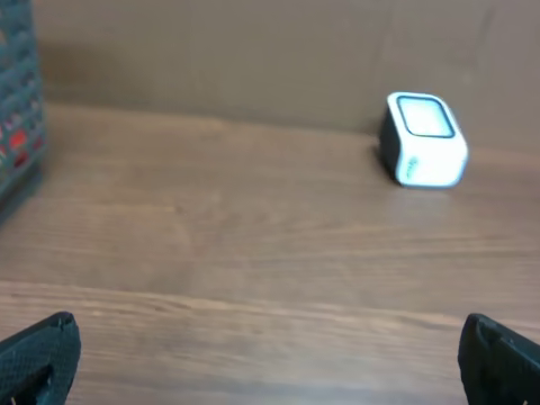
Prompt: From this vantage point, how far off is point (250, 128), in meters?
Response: 0.592 meters

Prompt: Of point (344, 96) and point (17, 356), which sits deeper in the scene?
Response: point (344, 96)

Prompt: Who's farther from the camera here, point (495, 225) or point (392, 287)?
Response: point (495, 225)

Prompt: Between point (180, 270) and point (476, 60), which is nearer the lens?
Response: point (180, 270)

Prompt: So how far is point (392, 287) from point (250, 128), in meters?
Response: 0.351 meters

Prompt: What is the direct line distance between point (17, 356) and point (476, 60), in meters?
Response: 0.661 meters

